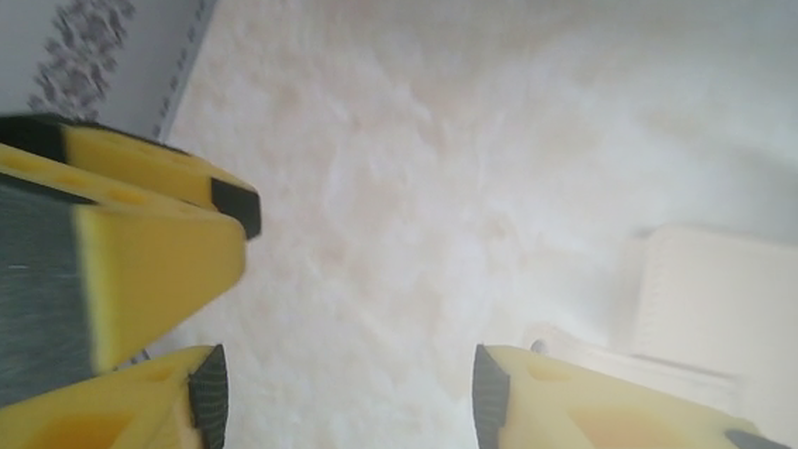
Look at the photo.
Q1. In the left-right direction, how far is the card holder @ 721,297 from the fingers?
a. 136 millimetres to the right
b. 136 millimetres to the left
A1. a

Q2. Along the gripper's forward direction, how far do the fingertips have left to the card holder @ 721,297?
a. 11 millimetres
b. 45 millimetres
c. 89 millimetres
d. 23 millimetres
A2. c

